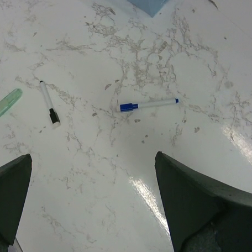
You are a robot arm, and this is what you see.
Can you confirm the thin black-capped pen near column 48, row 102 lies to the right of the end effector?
No.

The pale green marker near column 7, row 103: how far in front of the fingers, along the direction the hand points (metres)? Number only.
0.280

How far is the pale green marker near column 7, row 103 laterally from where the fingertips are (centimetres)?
left: 19.6

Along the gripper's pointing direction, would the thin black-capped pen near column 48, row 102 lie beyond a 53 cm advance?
No.

